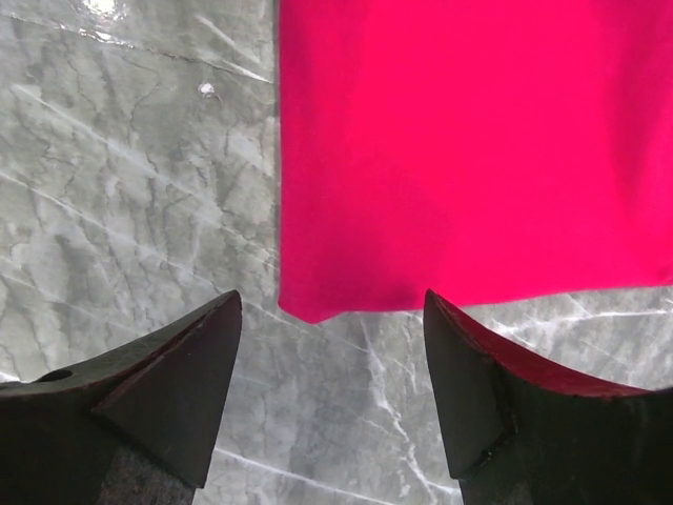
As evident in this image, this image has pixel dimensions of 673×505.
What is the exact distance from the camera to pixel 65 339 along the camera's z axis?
6.48 inches

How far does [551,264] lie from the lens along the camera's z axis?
0.195 metres

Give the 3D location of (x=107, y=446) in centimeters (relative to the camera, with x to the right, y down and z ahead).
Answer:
(-3.8, 3.2, 6.6)

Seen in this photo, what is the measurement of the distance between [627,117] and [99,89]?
21.0cm

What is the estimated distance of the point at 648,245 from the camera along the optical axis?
0.200 meters

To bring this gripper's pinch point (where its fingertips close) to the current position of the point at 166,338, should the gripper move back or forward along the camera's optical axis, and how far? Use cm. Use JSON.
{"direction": "back", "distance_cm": 5.1}

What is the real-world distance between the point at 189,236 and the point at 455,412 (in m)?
0.116

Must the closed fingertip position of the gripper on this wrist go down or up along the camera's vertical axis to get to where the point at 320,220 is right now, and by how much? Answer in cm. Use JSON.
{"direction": "up", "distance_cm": 3.0}

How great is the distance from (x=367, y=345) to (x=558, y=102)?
0.442ft

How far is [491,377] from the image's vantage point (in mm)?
78

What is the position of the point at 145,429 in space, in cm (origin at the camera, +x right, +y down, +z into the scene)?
(-3.8, 3.4, 7.8)

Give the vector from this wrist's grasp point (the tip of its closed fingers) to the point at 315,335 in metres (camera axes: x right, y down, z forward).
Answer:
(-0.008, 0.020, 0.039)

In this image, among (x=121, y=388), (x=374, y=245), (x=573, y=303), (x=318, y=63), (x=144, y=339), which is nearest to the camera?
(x=121, y=388)

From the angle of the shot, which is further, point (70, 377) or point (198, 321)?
point (198, 321)

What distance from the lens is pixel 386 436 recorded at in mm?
218

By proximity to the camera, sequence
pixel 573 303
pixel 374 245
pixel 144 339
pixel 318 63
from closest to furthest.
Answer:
1. pixel 144 339
2. pixel 318 63
3. pixel 374 245
4. pixel 573 303

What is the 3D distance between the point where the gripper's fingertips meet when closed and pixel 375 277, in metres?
0.036

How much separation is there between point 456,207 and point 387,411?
111mm

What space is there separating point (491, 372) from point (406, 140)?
10.6cm

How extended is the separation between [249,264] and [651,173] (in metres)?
0.186

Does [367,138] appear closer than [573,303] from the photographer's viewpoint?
Yes

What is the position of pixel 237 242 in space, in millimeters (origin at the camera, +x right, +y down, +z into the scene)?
(-43, -3, 166)

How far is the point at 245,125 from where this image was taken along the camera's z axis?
0.499 ft

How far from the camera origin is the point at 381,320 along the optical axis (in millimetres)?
193

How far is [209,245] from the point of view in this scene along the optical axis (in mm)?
164

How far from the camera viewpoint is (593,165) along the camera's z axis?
182mm

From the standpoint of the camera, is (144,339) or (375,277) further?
(375,277)
